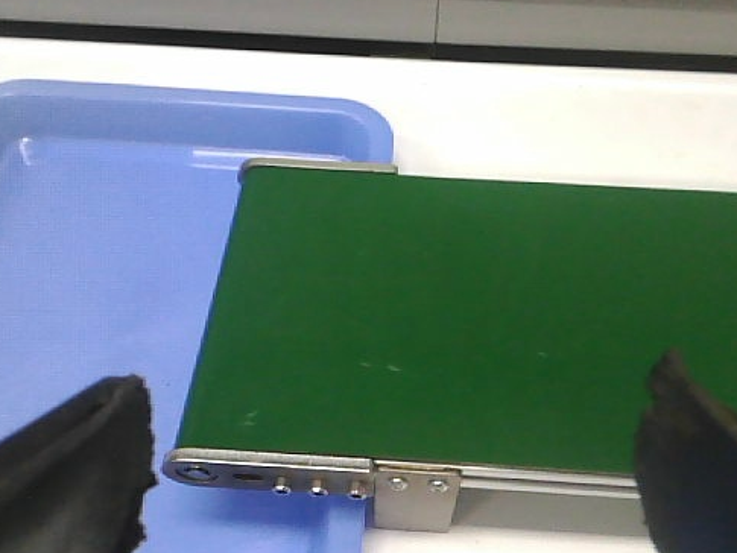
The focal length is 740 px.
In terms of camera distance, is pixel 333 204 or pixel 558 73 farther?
pixel 558 73

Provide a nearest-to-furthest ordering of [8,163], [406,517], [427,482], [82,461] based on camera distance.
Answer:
1. [82,461]
2. [427,482]
3. [406,517]
4. [8,163]

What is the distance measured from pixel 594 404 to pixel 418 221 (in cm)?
11.8

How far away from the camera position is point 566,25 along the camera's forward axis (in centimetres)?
50.0

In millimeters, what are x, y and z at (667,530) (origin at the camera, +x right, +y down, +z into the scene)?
(40, 34, 99)

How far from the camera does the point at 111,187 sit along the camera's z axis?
17.84 inches

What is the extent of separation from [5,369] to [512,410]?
25.3 cm

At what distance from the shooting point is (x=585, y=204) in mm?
361

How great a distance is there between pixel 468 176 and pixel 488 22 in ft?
0.405

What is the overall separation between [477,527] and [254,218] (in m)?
0.175

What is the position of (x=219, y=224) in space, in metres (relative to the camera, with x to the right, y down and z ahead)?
(-0.086, -0.030, 0.436)

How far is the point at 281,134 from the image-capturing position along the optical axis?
18.24 inches

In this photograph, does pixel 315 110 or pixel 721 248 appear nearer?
pixel 721 248

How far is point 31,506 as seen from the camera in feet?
0.263

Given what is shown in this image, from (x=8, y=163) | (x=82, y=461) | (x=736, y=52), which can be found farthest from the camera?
(x=736, y=52)

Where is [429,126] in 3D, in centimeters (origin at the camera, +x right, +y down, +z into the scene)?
(4.0, -9.8, 48.5)

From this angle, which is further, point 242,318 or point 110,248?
point 110,248

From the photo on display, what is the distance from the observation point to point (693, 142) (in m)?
0.468

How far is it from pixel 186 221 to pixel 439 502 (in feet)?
0.743

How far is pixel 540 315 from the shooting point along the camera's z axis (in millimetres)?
325

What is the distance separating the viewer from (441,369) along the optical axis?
1.017 ft

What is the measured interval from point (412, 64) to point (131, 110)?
19.3 cm

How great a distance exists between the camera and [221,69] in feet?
1.710
